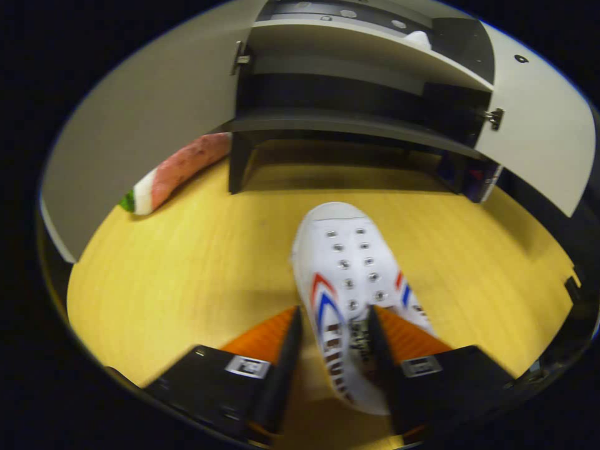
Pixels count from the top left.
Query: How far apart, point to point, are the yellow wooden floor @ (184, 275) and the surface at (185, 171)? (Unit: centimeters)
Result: 21.0 centimetres
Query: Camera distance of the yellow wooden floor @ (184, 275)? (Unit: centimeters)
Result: 18.1 centimetres
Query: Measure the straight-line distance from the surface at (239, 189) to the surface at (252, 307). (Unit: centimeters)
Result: 20.8 centimetres
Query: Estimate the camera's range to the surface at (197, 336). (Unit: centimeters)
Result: 13.1 centimetres
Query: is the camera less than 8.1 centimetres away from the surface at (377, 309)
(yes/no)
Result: no
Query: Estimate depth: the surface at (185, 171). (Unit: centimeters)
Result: 29.3 centimetres
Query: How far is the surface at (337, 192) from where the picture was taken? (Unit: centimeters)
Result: 30.9 centimetres
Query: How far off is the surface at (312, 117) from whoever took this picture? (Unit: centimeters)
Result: 24.7 centimetres
